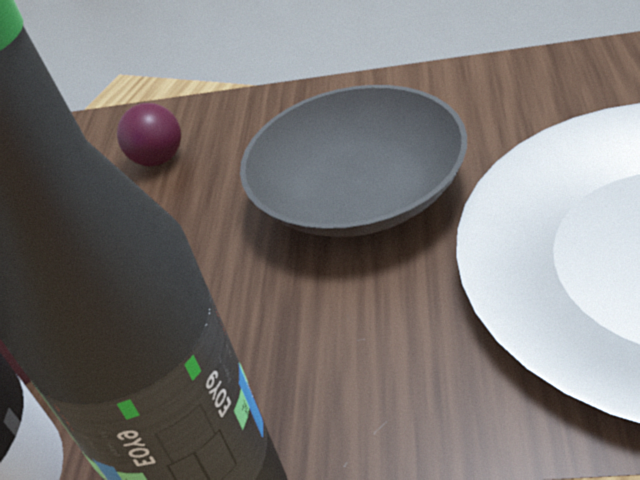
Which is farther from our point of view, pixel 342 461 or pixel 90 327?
pixel 342 461

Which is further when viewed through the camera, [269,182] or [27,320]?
[269,182]

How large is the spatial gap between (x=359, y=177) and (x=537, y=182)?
10.0cm

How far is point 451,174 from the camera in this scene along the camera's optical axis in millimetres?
398

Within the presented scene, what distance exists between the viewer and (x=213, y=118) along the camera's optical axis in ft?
1.757

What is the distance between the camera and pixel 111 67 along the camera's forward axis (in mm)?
2315

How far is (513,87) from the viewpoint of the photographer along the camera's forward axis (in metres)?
0.495

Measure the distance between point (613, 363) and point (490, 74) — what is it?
245 mm

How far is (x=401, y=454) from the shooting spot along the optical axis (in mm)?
324

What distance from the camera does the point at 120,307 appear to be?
0.208 metres

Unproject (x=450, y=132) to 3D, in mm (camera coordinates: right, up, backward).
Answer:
(72, 59, -435)

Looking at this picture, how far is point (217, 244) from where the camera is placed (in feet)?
1.446

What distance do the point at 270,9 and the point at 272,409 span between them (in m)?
2.182

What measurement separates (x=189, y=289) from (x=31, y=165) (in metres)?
0.060

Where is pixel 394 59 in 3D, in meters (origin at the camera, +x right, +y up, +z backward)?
(0.193, 0.468, -2.048)

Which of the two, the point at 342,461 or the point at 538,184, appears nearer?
the point at 342,461

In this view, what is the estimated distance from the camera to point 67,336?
0.207 m
